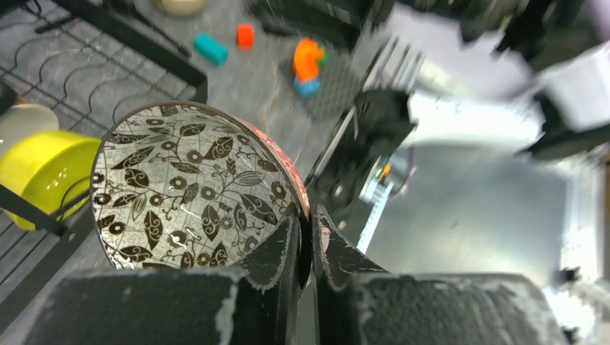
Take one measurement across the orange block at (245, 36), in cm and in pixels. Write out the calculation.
Physical size: about 3.9 cm
Endpoints: (245, 24), (245, 48)
Size in the image = 48 - 24 = 24 px
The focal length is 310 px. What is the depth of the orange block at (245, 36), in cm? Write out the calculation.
Distance from the camera = focal length * physical size / size in the image = 310 * 3.9 / 24 = 50.4 cm
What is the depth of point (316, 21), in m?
0.210
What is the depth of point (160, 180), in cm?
17.6
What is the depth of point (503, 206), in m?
0.598
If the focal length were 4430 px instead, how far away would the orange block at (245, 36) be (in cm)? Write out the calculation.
Distance from the camera = focal length * physical size / size in the image = 4430 * 3.9 / 24 = 719.9 cm
